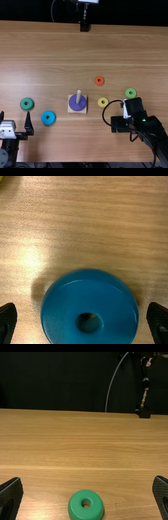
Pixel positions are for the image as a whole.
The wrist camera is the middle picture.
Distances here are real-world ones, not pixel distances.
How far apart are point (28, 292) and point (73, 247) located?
5.3 cm

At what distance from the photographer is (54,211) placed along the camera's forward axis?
9.4 centimetres

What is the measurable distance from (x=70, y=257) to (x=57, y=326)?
0.047m

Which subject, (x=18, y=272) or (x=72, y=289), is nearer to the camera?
(x=72, y=289)

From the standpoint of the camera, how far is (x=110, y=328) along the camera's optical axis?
8.6 cm

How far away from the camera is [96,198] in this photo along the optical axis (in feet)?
0.295

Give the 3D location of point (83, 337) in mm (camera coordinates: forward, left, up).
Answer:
(87, 0, -51)

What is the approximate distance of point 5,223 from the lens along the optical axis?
0.098 meters

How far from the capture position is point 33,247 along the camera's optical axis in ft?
0.328

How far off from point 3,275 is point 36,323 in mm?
48

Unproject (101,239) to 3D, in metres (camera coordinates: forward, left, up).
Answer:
(0.095, -0.012, 0.014)

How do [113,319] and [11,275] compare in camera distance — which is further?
[11,275]

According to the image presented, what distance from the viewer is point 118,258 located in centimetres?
9.7

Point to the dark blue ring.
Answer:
(65, 307)

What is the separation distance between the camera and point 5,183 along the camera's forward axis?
0.303 feet

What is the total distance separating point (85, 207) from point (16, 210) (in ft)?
0.163

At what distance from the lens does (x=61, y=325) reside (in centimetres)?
8.7
